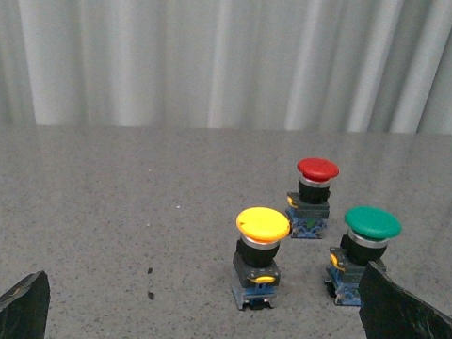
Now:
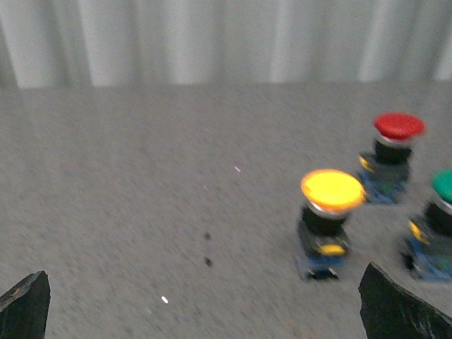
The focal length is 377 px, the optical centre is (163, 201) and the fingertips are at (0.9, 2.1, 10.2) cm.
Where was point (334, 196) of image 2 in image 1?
[265, 230]
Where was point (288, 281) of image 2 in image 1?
[226, 311]
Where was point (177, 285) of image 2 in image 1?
[120, 319]
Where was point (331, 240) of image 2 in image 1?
[264, 271]
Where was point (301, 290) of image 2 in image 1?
[238, 319]
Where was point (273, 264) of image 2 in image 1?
[212, 295]
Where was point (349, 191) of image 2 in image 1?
[278, 225]
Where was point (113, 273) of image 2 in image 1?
[55, 310]
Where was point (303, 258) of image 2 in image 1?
[240, 289]
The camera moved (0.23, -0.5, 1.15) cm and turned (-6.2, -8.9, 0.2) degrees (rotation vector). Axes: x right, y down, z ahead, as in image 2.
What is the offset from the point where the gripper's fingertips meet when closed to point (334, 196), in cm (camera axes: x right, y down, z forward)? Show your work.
Match in image 1: (265, 230)
Lens distortion: small
Without the rotation = (265, 230) rotated by (6.2, 8.9, -0.2) degrees = (331, 189)
Parallax in y = 189 − 196 = -7 px, too small to triangulate
Depth by eye ≈ 23.9 cm
Right of the camera = (x − centre x) × depth ÷ focal length = (334 − 163) × 23.9 ÷ 377 = 10.8 cm
Down from the camera = (y − centre y) × depth ÷ focal length = (196 − 201) × 23.9 ÷ 377 = -0.3 cm
From the fingertips = (right, down, depth) − fingertips = (10.8, -0.3, 23.9) − (0.9, 2.1, 10.2) = (9.9, -2.4, 13.7) cm
Between the fingers? no
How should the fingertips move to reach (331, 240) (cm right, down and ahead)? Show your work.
Match in image 1: (264, 271)
Lens distortion: small
Without the rotation = (264, 271) rotated by (6.2, 8.9, -0.2) degrees = (328, 232)
Parallax in y = 232 − 240 = -8 px, too small to triangulate
Depth by eye ≈ 25.6 cm
Right of the camera = (x − centre x) × depth ÷ focal length = (331 − 163) × 25.6 ÷ 377 = 11.4 cm
Down from the camera = (y − centre y) × depth ÷ focal length = (240 − 201) × 25.6 ÷ 377 = 2.6 cm
From the fingertips = (right, down, depth) − fingertips = (11.4, 2.6, 25.6) − (0.9, 2.1, 10.2) = (10.5, 0.5, 15.4) cm
Between the fingers? no
